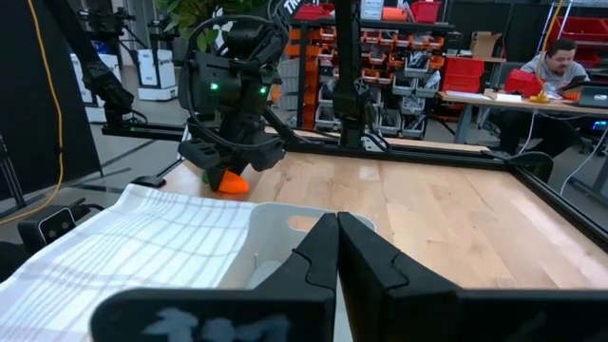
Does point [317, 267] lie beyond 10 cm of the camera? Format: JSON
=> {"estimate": false}
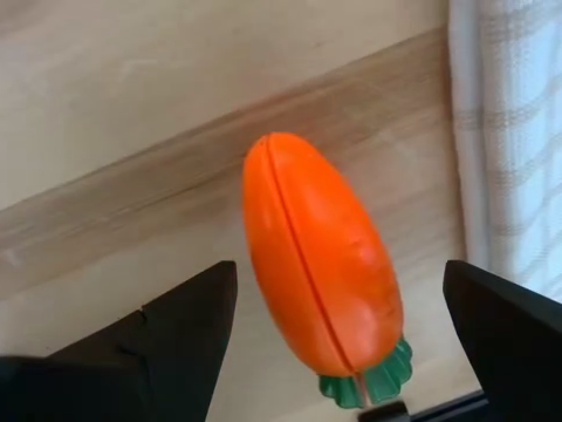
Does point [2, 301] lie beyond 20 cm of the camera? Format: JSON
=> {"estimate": false}
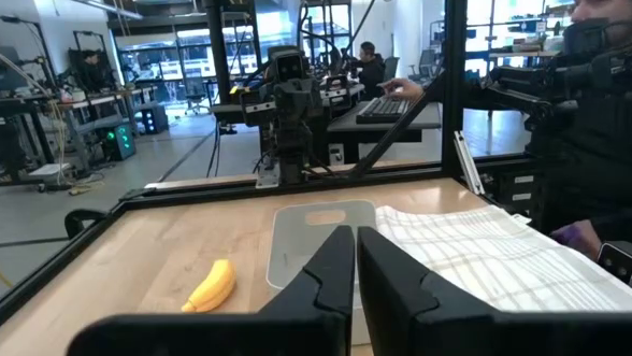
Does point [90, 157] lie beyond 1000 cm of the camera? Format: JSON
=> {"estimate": false}
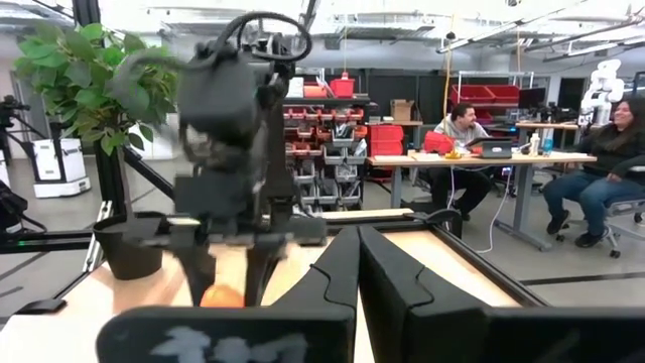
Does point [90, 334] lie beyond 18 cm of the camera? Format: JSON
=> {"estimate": true}
